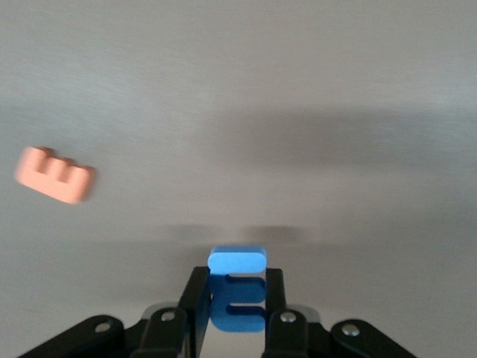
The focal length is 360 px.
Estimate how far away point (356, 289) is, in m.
0.201
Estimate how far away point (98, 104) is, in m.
0.187
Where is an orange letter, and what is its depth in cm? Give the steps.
Position in the image: (54, 174)
Edge pixels: (46, 195), (63, 157)
Span in pixels = sqrt((63 - 46)^2 + (195 - 157)^2) = 42 px
True span: about 2.1 cm
Depth = focal length * true span / span in pixels = 360 * 2.1 / 42 = 18.0 cm
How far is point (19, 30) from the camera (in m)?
0.182
